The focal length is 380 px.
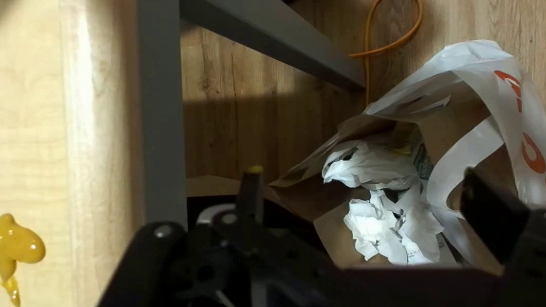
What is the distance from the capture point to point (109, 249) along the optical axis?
0.204 meters

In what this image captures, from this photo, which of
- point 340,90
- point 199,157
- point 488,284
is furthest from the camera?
point 199,157

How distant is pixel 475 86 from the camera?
36.5 cm

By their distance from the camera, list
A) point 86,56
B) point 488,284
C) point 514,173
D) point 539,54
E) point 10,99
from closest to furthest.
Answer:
point 488,284 → point 86,56 → point 10,99 → point 514,173 → point 539,54

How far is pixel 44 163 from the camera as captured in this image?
0.704ft

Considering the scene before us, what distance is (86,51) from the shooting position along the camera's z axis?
0.201m

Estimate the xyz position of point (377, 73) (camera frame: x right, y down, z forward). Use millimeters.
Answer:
(253, -194, 898)

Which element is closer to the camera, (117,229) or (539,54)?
(117,229)

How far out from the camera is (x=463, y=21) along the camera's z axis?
811mm

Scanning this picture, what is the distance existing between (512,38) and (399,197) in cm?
52.6

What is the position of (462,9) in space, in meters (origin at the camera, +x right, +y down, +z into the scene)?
(0.421, -0.320, 0.811)

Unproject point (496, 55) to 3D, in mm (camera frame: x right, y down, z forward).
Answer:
(432, -189, 706)

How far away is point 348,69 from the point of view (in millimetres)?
756

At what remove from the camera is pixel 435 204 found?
0.333 metres

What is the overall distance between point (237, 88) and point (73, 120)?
34.33 inches

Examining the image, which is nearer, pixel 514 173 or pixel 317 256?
pixel 317 256

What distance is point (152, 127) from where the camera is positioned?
0.751 ft

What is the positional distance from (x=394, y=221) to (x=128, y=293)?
475 millimetres

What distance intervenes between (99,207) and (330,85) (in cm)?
80.0

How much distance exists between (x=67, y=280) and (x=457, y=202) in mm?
298

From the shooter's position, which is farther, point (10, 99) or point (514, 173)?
point (514, 173)

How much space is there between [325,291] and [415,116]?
35.2 cm

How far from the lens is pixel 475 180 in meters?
0.146
